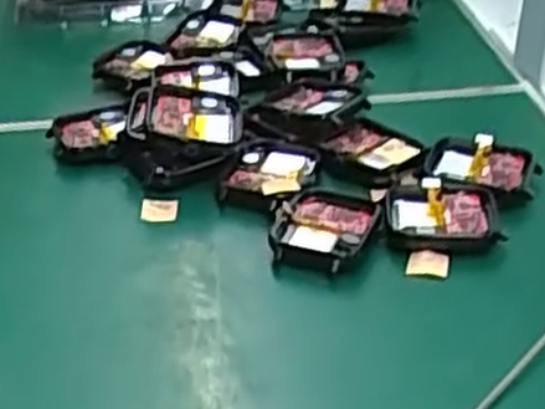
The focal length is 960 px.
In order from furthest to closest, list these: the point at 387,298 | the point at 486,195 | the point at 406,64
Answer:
the point at 406,64
the point at 486,195
the point at 387,298

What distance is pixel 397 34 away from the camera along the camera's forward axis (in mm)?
549

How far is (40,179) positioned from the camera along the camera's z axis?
43.3cm

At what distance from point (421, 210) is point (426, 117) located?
10.2cm

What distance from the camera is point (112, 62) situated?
51.1cm

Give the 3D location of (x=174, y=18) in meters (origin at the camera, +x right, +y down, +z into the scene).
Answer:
(-0.058, -0.110, 0.571)

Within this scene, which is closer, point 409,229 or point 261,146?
point 409,229

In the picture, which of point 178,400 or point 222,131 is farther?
point 222,131

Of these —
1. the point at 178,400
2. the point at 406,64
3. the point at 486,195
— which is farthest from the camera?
the point at 406,64

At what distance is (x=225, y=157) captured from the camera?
42.4 centimetres

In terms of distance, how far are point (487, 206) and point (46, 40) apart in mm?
304

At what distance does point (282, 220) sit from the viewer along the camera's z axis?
0.386 metres

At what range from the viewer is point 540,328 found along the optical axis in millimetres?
340

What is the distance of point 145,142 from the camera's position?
43.2 centimetres

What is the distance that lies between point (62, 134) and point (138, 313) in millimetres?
138

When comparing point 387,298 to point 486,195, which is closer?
point 387,298

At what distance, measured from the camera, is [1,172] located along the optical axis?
1.449 ft

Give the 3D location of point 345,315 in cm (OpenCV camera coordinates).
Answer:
(2.7, 4.1, 35.4)

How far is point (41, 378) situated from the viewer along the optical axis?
0.318 metres

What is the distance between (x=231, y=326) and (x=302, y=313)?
27 millimetres

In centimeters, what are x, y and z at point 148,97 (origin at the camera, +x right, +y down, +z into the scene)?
(-5.7, -4.9, 43.6)

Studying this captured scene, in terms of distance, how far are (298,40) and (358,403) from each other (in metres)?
0.249

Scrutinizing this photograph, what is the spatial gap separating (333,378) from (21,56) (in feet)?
1.045
